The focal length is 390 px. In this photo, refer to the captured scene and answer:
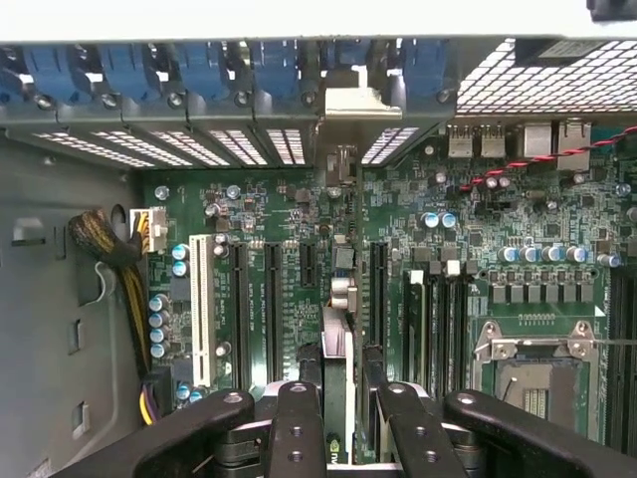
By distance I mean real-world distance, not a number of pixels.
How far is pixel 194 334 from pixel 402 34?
189 millimetres

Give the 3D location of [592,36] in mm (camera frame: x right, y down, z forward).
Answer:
(56, -43, 80)

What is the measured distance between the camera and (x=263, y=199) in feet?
0.747

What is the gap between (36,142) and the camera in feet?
0.453

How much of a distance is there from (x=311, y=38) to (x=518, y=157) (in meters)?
0.167

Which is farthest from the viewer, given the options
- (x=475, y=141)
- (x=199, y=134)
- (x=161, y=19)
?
(x=475, y=141)

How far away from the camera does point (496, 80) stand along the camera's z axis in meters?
0.143

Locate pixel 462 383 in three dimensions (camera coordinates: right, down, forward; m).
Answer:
(0.086, 0.083, 0.231)

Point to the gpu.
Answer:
(337,304)

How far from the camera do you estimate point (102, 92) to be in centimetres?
11.7

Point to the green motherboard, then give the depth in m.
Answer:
(284, 208), 0.228 m

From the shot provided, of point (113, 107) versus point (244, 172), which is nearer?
point (113, 107)

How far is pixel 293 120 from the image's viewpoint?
12.4 centimetres

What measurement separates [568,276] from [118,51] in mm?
248

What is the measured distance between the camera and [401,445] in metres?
0.079

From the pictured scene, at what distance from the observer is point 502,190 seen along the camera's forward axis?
226mm

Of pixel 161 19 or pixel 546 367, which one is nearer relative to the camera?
pixel 161 19

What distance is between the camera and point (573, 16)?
0.078 m

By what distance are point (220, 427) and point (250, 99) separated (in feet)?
0.299
